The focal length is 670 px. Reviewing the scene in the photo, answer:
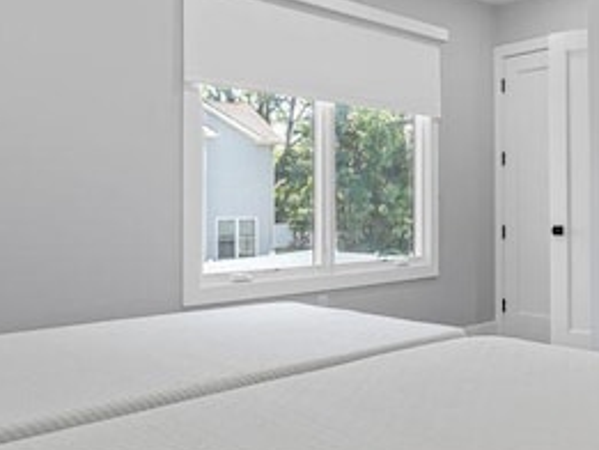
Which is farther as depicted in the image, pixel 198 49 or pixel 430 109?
pixel 430 109

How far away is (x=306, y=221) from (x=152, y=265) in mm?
1034

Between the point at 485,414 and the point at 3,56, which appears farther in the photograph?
the point at 3,56

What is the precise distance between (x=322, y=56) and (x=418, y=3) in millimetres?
974

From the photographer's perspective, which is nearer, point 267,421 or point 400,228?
point 267,421

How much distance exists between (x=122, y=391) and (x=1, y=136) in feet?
6.34

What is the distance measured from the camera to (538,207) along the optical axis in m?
4.59

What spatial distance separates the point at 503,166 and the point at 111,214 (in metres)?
2.86

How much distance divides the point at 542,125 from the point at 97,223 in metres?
3.00

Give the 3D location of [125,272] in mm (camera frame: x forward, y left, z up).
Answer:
(3207, 733, -202)

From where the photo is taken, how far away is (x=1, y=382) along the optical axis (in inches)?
54.8

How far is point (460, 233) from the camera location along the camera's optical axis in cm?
465

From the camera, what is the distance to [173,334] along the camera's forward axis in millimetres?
1807

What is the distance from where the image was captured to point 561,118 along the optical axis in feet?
12.4

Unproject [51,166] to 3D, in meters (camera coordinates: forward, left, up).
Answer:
(3.02, 0.98, 0.25)

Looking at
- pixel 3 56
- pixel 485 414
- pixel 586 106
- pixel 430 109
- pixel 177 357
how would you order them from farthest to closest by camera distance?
pixel 430 109, pixel 586 106, pixel 3 56, pixel 177 357, pixel 485 414

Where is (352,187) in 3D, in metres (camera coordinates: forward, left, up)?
(4.23, -0.35, 0.24)

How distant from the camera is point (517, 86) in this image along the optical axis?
470cm

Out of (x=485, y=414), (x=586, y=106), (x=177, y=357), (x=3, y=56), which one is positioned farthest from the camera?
(x=586, y=106)

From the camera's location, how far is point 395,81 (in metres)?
4.24

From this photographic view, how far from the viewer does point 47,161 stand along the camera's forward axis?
118 inches

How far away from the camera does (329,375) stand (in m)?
1.32

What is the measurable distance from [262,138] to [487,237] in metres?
1.95
